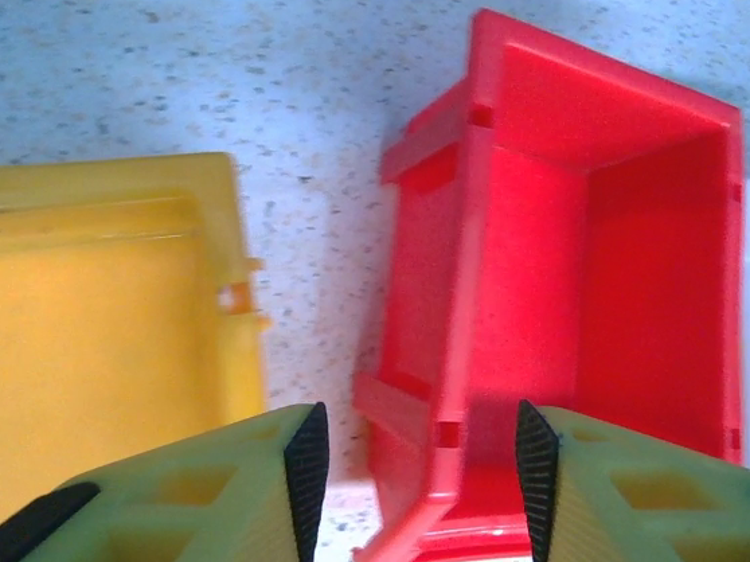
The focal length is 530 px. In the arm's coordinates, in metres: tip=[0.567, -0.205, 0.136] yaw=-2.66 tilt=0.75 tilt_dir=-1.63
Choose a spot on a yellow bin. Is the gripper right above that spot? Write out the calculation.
Yellow bin: at (121, 322)
Spot straight below the gripper: (291, 371)
Gap right in the picture ≈ -0.058 m
Gap up in the picture ≈ 0.018 m
Picture right, in the arm's axes = (cos(yaw), sin(yaw)) = (cos(-2.66), sin(-2.66)) = (-0.886, -0.463)
Picture up, in the arm's axes = (-sin(yaw), cos(yaw)) = (0.463, -0.886)
Move = gap right × picture right + gap up × picture up = -0.058 × (-0.886, -0.463) + 0.018 × (0.463, -0.886) = (0.060, 0.011) m
Target = tip + move = (0.567, -0.205) + (0.060, 0.011) = (0.627, -0.194) m
Distance to move = √(0.060² + 0.011²) = 0.061 m
Lined up (within 0.02 m)? 0.061 ≥ 0.02, so no
